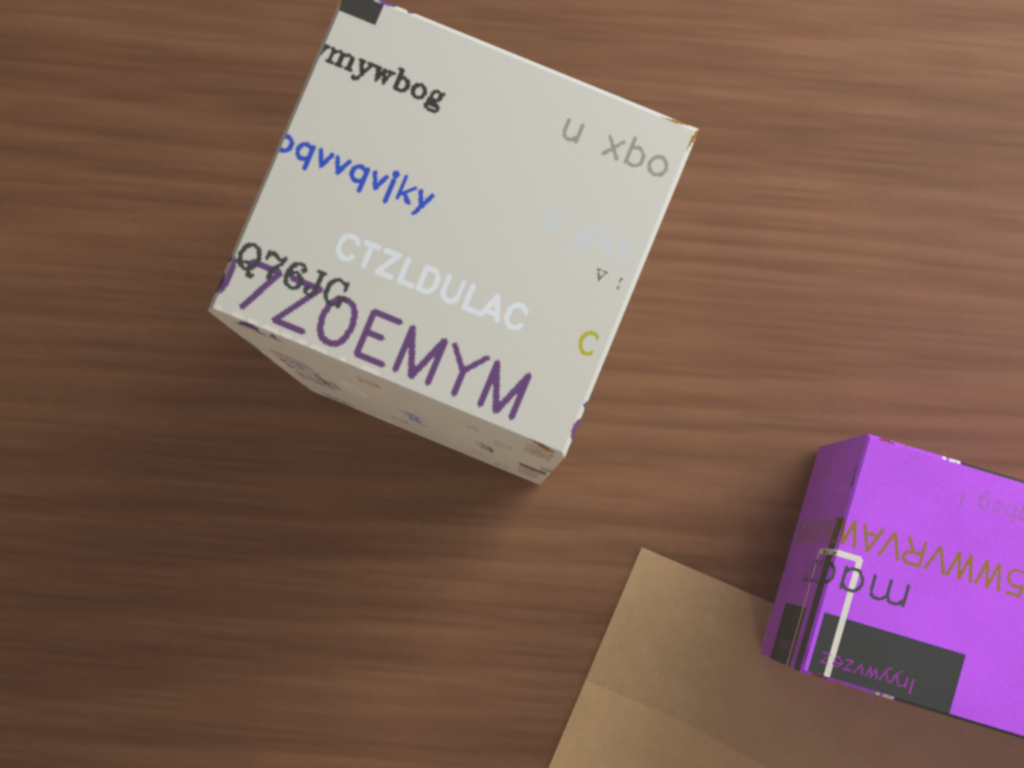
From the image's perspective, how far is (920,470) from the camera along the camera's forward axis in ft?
1.650

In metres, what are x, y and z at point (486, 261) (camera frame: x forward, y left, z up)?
(0.374, 0.005, 0.023)

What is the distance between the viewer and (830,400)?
1.911ft

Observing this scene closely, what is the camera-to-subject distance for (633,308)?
0.584 metres

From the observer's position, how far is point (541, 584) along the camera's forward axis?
0.578m

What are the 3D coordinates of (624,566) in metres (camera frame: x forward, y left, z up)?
(0.578, -0.033, -0.053)

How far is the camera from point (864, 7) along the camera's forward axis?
0.591 m

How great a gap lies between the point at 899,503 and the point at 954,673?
0.147 ft

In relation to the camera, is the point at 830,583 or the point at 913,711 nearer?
the point at 830,583

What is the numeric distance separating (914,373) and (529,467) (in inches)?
6.02

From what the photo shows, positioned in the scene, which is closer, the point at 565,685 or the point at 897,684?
the point at 897,684

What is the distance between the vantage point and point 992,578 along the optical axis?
501 millimetres

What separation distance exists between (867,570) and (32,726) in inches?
9.67

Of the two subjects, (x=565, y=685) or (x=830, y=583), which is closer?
(x=830, y=583)

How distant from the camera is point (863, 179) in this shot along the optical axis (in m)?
0.587

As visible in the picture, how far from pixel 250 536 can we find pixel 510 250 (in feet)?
0.751

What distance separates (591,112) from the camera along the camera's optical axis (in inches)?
14.80

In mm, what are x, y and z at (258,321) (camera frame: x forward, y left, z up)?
(372, 48, 12)

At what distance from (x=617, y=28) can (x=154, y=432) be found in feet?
0.597

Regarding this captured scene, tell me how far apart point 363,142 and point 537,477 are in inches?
6.79

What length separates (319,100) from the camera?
37.6cm
